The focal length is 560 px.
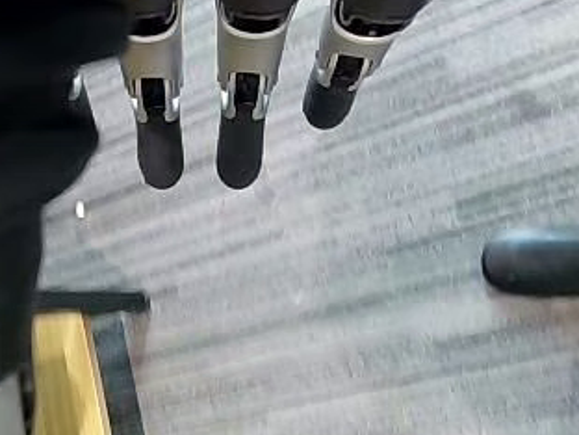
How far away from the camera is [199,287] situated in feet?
2.14

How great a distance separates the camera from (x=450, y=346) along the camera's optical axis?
0.58 m

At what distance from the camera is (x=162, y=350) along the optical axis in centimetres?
65.8

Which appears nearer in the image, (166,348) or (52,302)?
(52,302)

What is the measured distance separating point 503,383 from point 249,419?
25.9cm

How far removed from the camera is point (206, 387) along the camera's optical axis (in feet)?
2.09

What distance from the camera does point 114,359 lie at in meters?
0.67

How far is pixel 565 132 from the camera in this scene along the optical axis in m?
0.57

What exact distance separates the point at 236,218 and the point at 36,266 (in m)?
0.58

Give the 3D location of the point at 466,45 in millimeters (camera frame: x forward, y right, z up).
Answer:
(602, 179, 177)

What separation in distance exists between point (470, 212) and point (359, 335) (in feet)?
0.55

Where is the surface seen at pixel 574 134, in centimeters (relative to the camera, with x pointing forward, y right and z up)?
(57.0, 26.5, 7.9)

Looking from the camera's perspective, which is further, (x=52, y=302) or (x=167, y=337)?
(x=167, y=337)

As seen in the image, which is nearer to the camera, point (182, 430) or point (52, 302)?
point (52, 302)

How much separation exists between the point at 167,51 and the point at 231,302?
1.736 ft

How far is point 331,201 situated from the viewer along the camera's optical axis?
62.0 cm

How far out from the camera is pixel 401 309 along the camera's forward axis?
593 millimetres

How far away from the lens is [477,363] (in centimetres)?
57.2

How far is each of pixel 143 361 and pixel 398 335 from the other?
11.73 inches

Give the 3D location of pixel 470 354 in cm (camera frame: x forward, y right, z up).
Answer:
(57.4, 17.1, -13.1)

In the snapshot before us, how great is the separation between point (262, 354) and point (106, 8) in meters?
0.60
